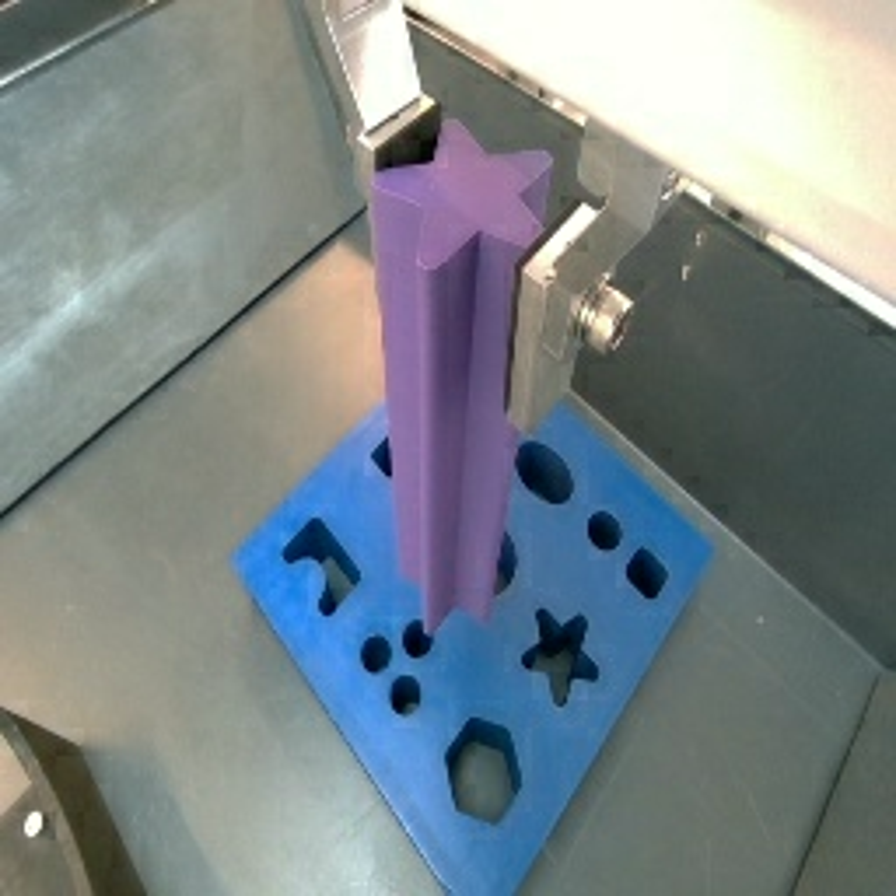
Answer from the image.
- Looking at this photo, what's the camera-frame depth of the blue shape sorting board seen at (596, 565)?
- 35.7 centimeters.
